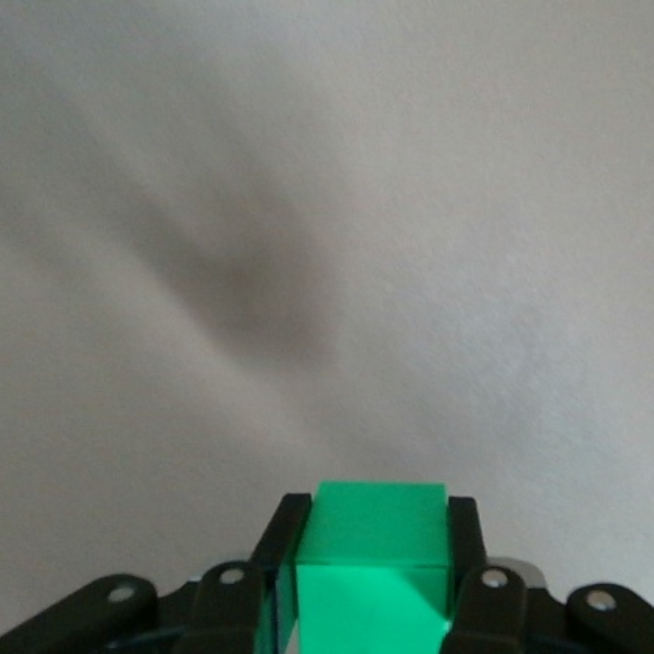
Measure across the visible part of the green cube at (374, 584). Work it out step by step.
Physical size ≈ 3.2 cm
Edges: (298, 584), (449, 584)
Size in pixels = 449 − 298 = 151 px
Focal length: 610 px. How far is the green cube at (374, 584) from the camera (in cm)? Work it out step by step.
Distance from the camera = focal length × physical size ÷ size in pixels = 610 × 3.2 ÷ 151 = 12.9 cm
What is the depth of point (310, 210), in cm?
21.1
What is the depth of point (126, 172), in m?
0.195
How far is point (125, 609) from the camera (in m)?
0.105
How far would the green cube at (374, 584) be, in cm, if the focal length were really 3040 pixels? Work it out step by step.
Distance from the camera = focal length × physical size ÷ size in pixels = 3040 × 3.2 ÷ 151 = 64.4 cm
